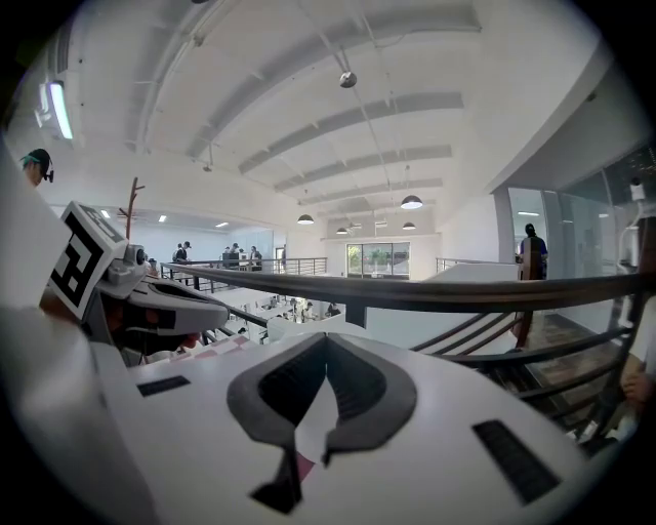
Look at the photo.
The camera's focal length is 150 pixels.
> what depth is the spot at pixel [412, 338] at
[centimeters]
166.2
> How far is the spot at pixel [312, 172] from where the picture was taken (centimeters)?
452.2
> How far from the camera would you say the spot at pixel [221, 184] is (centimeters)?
388.3
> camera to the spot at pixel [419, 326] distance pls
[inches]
64.1
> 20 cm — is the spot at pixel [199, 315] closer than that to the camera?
yes
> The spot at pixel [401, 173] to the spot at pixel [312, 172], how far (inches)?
108.7
